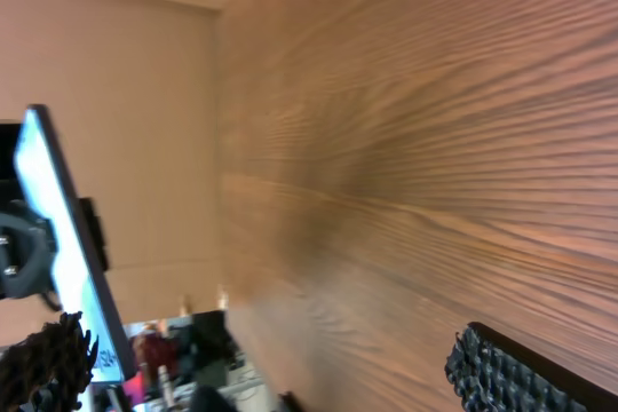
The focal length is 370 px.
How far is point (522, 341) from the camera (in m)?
0.260
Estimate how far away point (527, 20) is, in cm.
24.5
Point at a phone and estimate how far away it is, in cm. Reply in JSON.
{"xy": [40, 166], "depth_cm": 20.4}
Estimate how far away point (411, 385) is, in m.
0.364
